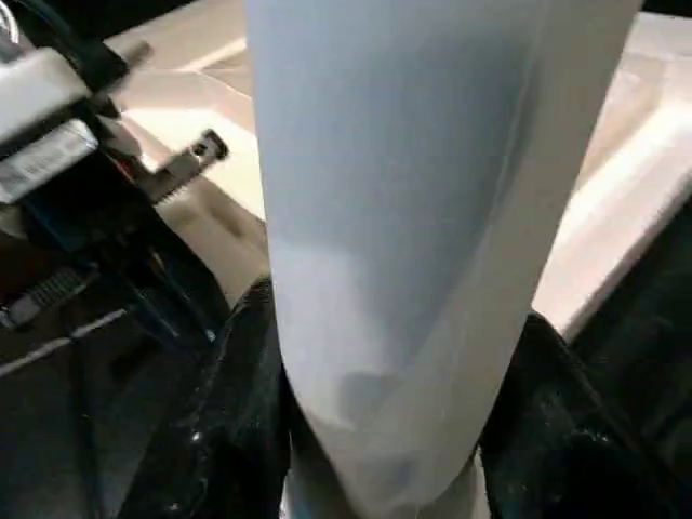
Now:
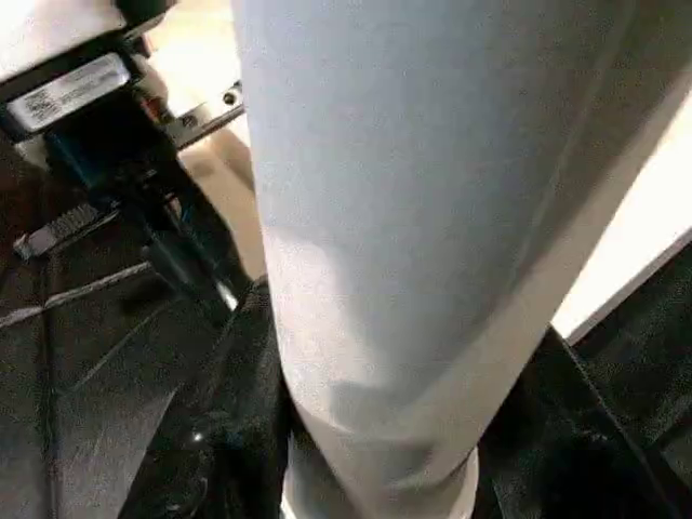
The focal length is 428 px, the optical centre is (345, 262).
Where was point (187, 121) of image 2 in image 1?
[162, 175]
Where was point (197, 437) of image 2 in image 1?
on the gripper
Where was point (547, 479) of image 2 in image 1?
on the gripper
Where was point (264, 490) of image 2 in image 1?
on the gripper
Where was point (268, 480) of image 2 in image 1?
on the gripper
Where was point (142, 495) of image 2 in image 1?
on the gripper
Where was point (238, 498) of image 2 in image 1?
on the gripper
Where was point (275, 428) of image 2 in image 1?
on the gripper
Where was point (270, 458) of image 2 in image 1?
on the gripper
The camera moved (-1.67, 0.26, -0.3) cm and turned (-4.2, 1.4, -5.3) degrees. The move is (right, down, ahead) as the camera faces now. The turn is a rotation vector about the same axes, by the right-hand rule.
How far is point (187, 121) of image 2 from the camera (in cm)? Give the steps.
Same point in image 1: (162, 175)
Lens distortion: small
Corrected for the turn = (162, 175) rotated by (4.2, -1.4, 5.3) degrees = (156, 123)
Shift in x = 156 − 187 = -31 px
Pixels from centre = 156 − 345 = -189 px
Depth = (focal length × move right − pixels from centre × move ahead) / shift = (428 × (-1.67) − (-189) × (-0.3)) / (-31) = (-714.76 − 56.7) / (-31) = -771.46 / (-31) = 24.9 cm
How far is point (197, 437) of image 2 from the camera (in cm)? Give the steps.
Same point in image 1: it moves with the camera, so can't triangulate
Estimated depth ≈ 5.9 cm
